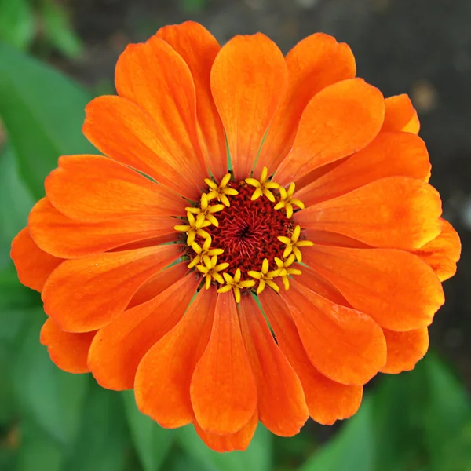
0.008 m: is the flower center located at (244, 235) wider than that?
yes

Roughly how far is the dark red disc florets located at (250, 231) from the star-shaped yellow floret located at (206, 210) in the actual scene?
0.008 m

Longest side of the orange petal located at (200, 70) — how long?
0.025 m

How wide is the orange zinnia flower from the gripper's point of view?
0.066 m

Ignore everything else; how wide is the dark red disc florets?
0.014 m

